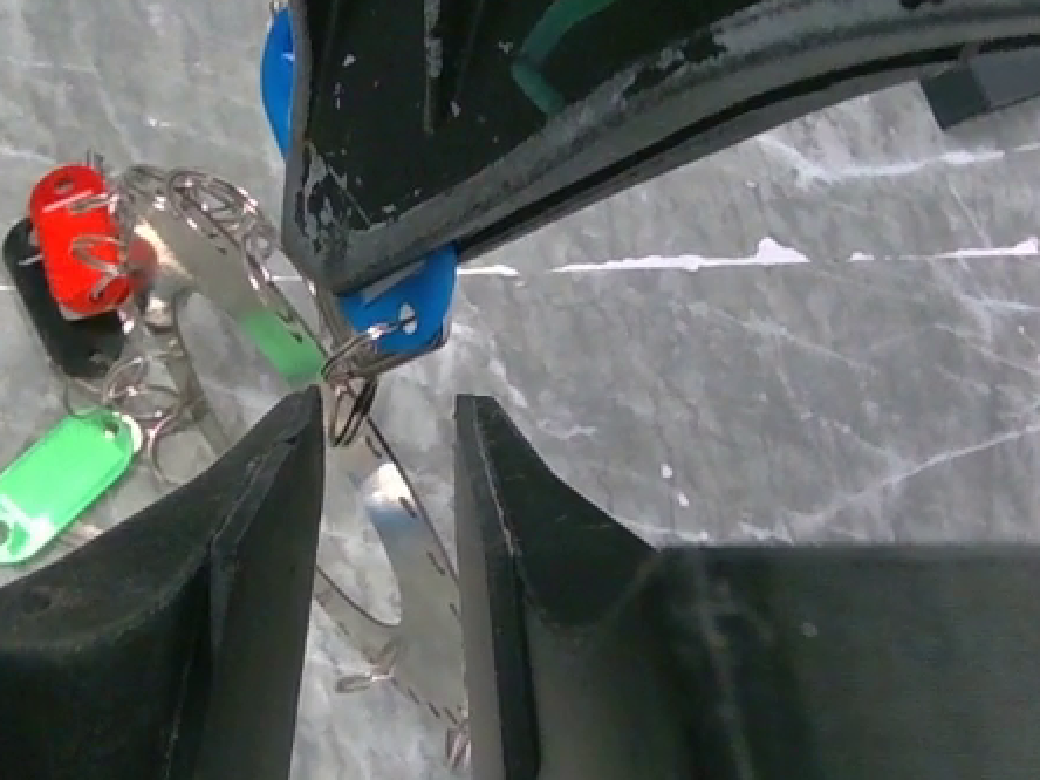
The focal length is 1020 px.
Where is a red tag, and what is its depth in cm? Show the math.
Position in the image: (83, 249)
Edge pixels: (41, 249), (117, 232)
Apparent size = √((117 - 41)² + (249 - 232)²) = 78 px
Real size ≈ 2.1 cm
Depth = focal length · real size / apparent size = 1020 · 2.1 / 78 = 27.5 cm
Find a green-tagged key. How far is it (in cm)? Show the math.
Position in the image: (76, 460)
Edge pixels: (23, 452), (80, 514)
Apparent size = √((80 - 23)² + (514 - 452)²) = 84 px
Real size ≈ 2.3 cm
Depth = focal length · real size / apparent size = 1020 · 2.3 / 84 = 27.9 cm
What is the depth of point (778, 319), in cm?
35.8
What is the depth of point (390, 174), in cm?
11.5
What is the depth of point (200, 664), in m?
0.074
